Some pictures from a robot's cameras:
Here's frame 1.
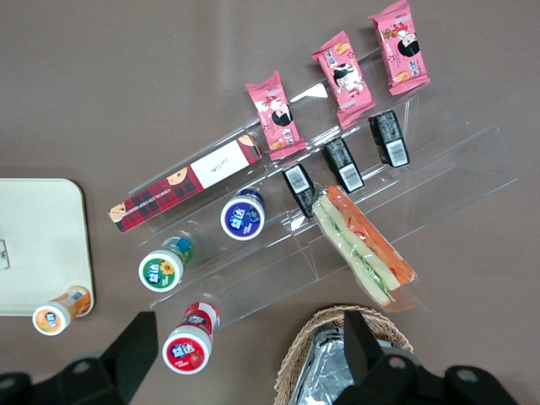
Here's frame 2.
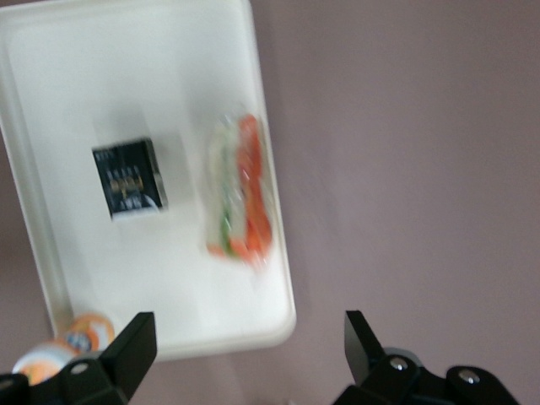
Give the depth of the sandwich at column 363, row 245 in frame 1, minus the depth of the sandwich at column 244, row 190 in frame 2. 5.1 cm
